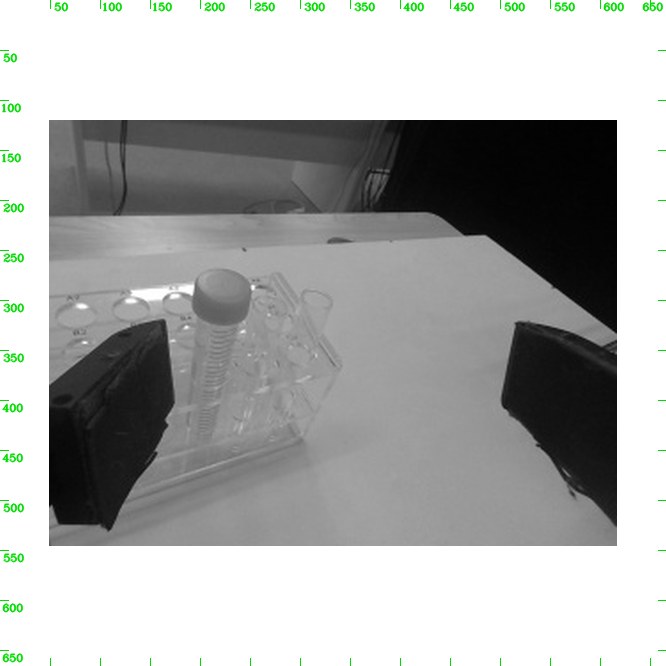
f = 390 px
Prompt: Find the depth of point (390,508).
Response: 9.1 in

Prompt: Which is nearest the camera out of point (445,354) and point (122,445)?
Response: point (122,445)

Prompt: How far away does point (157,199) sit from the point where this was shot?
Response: 66.8 in

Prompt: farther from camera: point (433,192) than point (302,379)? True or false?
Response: true

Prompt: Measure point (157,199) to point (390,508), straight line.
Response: 72.3 in

